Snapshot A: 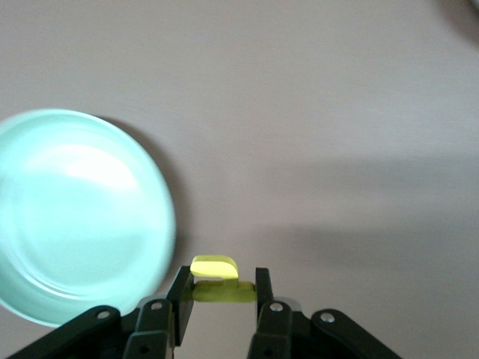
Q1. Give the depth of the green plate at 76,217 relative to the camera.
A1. I'd estimate 281 millimetres.

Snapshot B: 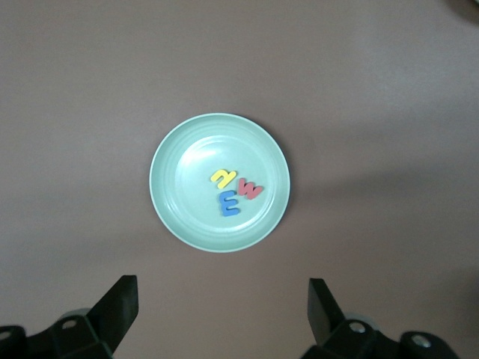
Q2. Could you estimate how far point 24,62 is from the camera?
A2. Estimated at 427 millimetres.

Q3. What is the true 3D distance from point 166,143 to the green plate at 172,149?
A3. Just about 15 millimetres.

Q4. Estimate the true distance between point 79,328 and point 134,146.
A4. Straight line: 366 millimetres.

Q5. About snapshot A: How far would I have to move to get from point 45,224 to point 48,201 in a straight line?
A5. That's roughly 24 millimetres.

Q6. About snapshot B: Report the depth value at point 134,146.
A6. Depth: 436 millimetres.

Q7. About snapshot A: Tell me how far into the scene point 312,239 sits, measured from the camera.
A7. It's roughly 277 millimetres from the lens.

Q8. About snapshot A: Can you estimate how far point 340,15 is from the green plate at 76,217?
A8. approx 312 millimetres

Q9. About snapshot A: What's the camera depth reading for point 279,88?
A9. Approximately 267 millimetres.

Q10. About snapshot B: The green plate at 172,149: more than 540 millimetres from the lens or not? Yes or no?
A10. No.

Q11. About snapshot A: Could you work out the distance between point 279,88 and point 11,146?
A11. ~258 millimetres

